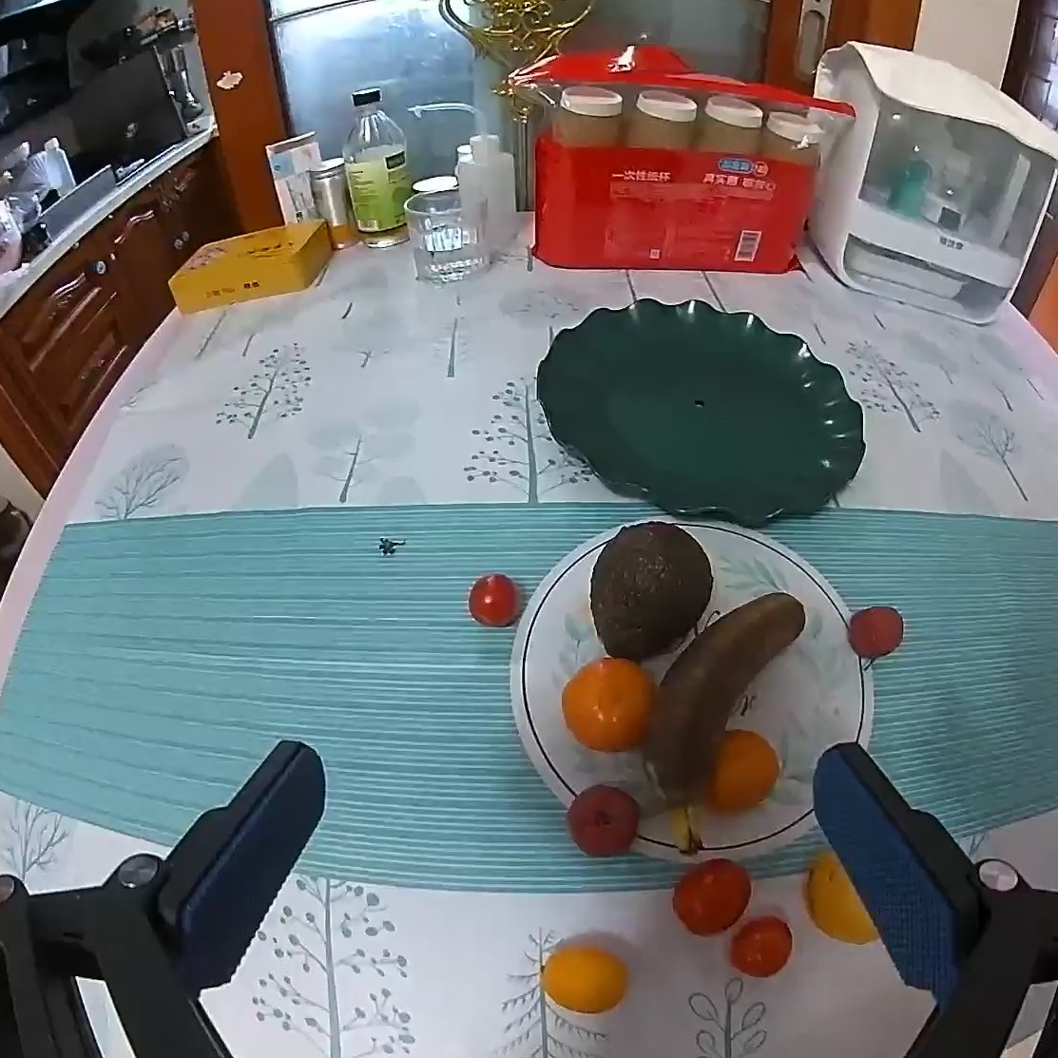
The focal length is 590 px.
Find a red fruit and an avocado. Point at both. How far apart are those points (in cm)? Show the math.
Red fruit: pixel (605, 816), depth ≈ 23.9 cm
Avocado: pixel (652, 575), depth ≈ 27.8 cm
Offset in the image plane ≈ 10.7 cm
Depth offset = 27.8 - 23.9 = 3.9 cm
Straight-line distance = √(offset in the image plane² + depth offset²) = √(10.7² + 3.9²) = 11.4 cm
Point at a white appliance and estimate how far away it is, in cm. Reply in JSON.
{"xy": [932, 193], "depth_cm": 42.6}
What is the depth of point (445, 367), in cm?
44.5
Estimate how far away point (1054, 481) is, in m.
0.40
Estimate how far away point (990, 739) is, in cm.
27.7
